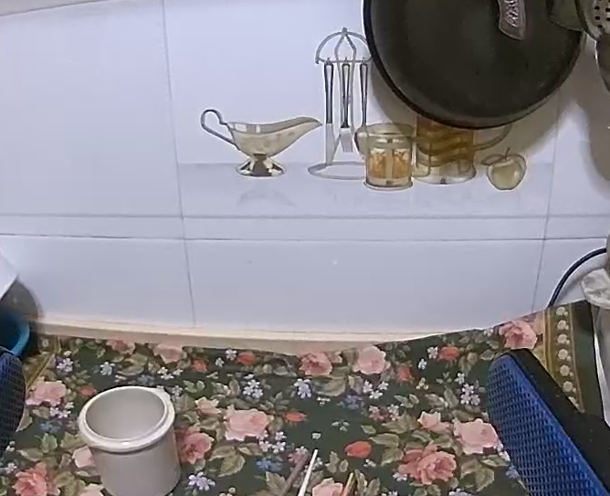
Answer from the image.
Which lies at the greater depth: the surface at (429, 306) or the surface at (495, 58)? Answer: The surface at (429, 306)
Report the point-to-point distance between the surface at (572, 436) and the surface at (429, 306). Answer: 0.628 meters
Could you tell me how far apart the surface at (451, 330) and the surface at (495, 58) really are? Answer: 0.359 meters
The surface at (572, 436) is how far from the camera? Answer: 0.084 meters
I want to know how far the surface at (164, 167) is from the camera. Answer: 0.646 meters
What's the depth to the surface at (471, 290)? Answer: 0.689 meters
